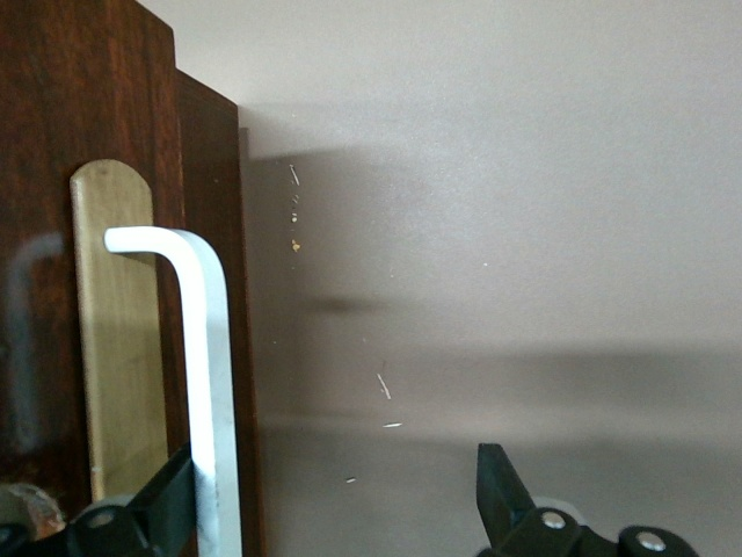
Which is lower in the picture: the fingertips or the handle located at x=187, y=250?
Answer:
the fingertips
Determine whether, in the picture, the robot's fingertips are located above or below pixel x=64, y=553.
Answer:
above
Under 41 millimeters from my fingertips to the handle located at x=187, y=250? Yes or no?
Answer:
no
